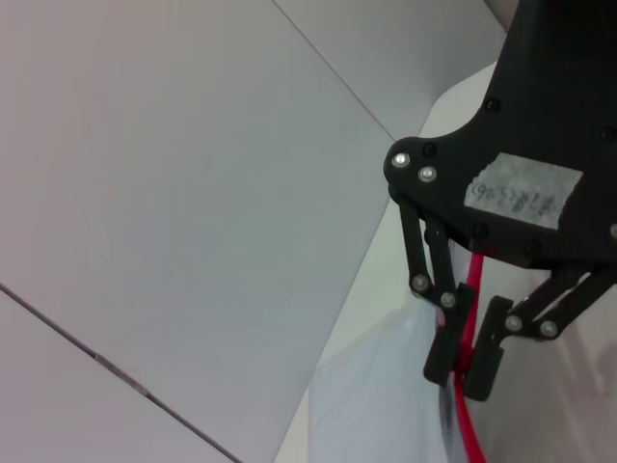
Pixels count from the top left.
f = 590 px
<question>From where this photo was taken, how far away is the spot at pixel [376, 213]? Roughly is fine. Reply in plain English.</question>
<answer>The scene depth at the spot at pixel [376, 213] is 601 mm.</answer>
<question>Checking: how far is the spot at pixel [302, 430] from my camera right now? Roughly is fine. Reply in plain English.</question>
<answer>In this image, the depth of the spot at pixel [302, 430] is roughly 465 mm.</answer>
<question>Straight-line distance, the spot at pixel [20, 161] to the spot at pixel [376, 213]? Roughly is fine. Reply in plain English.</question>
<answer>distance from the spot at pixel [20, 161] to the spot at pixel [376, 213] is roughly 338 mm</answer>
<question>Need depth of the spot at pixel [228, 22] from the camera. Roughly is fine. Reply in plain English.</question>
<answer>From where the picture was taken, the spot at pixel [228, 22] is about 516 mm away.</answer>
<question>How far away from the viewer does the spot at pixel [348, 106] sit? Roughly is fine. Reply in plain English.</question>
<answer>From where the picture was taken, the spot at pixel [348, 106] is about 598 mm away.</answer>
